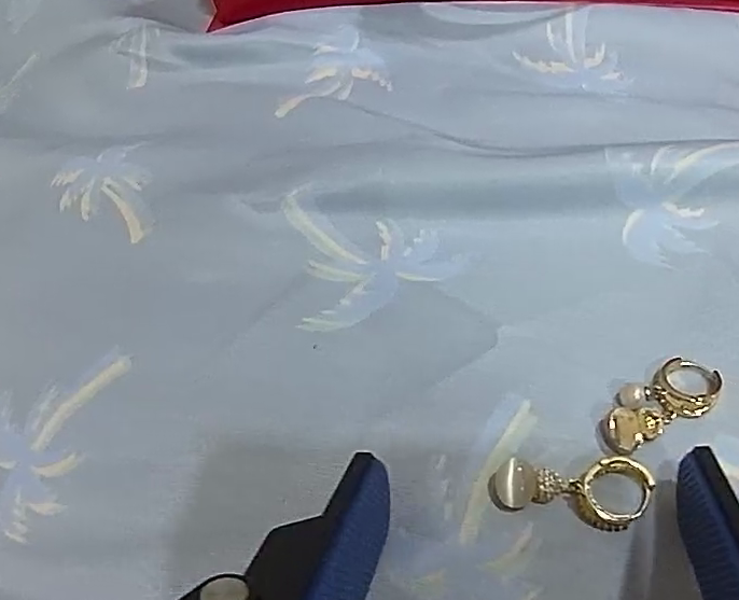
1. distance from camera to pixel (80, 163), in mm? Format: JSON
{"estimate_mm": 220}
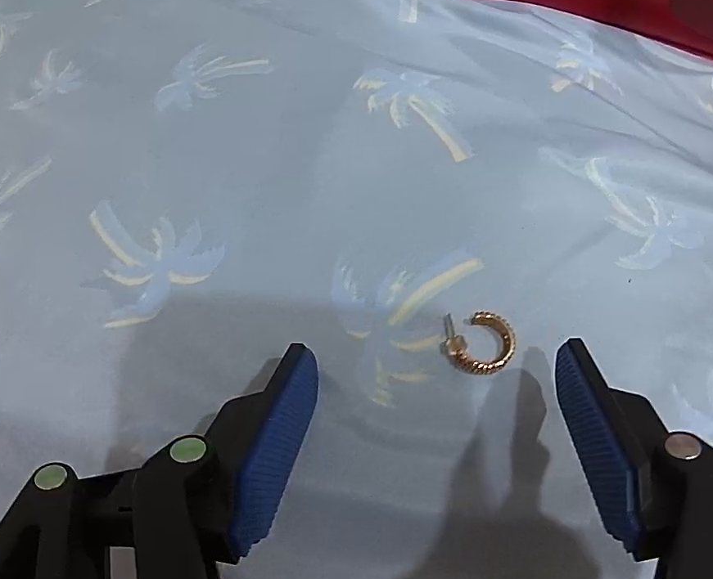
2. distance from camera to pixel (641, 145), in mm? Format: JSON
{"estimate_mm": 172}
